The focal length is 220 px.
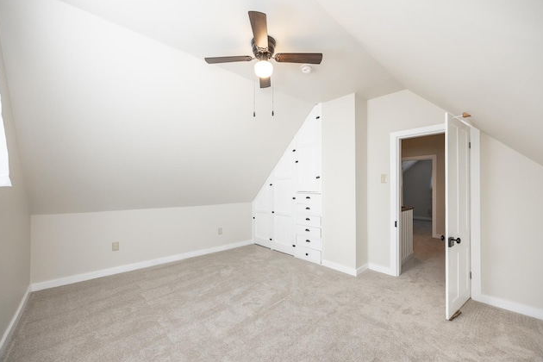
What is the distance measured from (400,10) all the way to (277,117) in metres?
2.35

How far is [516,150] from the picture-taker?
2.21 m

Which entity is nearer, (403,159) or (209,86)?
(209,86)

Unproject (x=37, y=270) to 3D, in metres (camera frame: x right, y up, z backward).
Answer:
(-2.93, -1.11, -2.80)

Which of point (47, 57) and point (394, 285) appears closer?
point (47, 57)

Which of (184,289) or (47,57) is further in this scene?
(184,289)

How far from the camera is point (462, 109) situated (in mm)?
2140

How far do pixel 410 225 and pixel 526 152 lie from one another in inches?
81.1

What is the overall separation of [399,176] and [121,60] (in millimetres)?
3437

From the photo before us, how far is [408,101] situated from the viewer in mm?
2984

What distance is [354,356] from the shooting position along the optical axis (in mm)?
1666

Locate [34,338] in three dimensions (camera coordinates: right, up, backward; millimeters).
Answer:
(-1995, -1321, -1879)

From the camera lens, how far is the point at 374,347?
175 centimetres

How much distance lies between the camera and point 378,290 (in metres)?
2.67

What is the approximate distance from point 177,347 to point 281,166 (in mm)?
3092

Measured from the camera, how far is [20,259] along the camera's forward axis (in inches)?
91.0

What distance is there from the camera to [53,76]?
6.26 ft

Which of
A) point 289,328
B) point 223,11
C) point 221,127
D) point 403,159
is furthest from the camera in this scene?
point 403,159

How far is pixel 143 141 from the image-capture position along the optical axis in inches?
107

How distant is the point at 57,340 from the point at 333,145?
3.62 metres

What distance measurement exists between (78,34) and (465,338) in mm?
3944

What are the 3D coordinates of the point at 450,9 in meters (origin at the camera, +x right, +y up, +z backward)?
(0.74, 0.71, -0.93)

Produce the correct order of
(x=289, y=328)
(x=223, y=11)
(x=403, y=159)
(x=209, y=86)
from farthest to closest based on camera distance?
(x=403, y=159) > (x=209, y=86) > (x=289, y=328) > (x=223, y=11)
